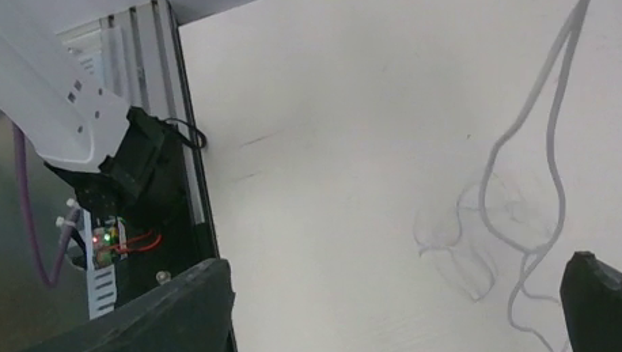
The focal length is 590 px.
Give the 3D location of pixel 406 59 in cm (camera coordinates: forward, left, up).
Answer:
(65.1, -10.7, 13.1)

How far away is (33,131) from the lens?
0.487m

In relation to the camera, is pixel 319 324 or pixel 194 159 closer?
pixel 319 324

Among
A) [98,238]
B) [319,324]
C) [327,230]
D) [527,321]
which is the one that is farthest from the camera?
[98,238]

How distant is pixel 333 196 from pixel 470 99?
0.579ft

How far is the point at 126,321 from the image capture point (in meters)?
0.105

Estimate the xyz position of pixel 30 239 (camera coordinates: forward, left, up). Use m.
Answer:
(0.637, 0.282, -0.066)

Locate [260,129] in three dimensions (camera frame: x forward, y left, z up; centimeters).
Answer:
(65.8, 5.5, 5.1)

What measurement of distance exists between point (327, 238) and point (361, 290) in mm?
64

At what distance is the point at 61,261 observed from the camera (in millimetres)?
631

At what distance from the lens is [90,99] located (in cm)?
51.2

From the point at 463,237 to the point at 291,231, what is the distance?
0.169m

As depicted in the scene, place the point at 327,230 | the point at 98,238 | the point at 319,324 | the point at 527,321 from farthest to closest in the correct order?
the point at 98,238, the point at 327,230, the point at 319,324, the point at 527,321

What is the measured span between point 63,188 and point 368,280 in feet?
1.200

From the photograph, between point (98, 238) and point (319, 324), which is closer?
point (319, 324)

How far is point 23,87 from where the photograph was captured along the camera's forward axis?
45.6 centimetres

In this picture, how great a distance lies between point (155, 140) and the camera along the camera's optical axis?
58.2 cm

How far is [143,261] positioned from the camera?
2.000ft

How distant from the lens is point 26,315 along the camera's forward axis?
0.621m

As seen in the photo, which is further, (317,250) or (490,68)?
(490,68)

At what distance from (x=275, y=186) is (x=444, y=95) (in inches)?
7.98

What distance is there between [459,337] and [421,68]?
29.9 cm

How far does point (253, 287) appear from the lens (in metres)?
0.566
